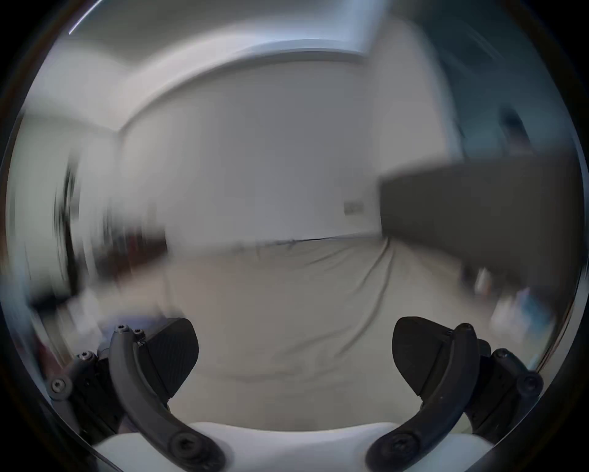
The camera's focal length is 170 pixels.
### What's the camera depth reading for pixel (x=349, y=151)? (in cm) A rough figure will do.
In this image, the depth of pixel (x=349, y=151) is roughly 135 centimeters.

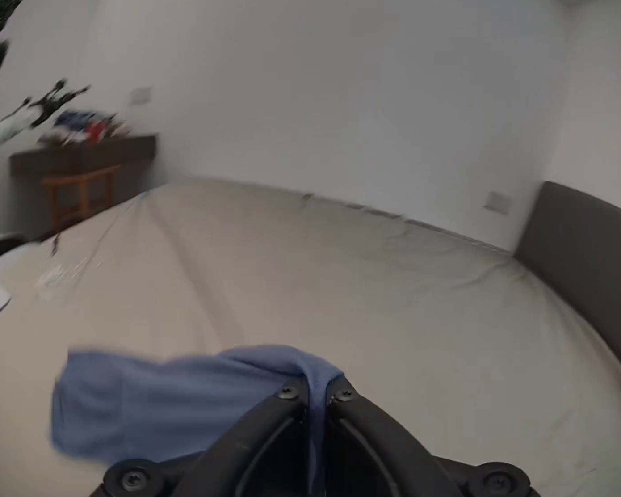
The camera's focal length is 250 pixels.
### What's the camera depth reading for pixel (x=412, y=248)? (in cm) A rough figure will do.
In this image, the depth of pixel (x=412, y=248) is roughly 91 centimeters.

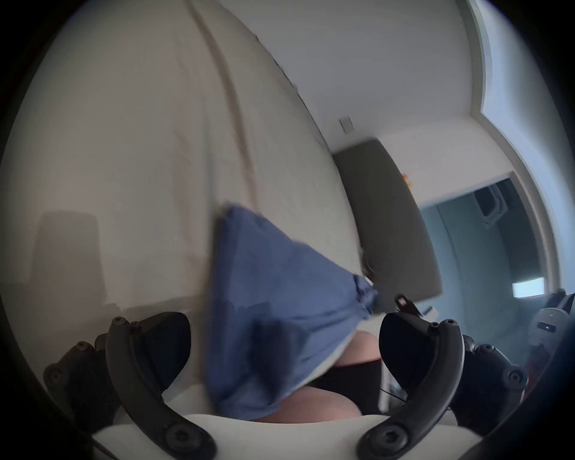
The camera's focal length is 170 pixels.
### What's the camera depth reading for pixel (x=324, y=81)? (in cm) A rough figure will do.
In this image, the depth of pixel (x=324, y=81) is roughly 94 centimeters.

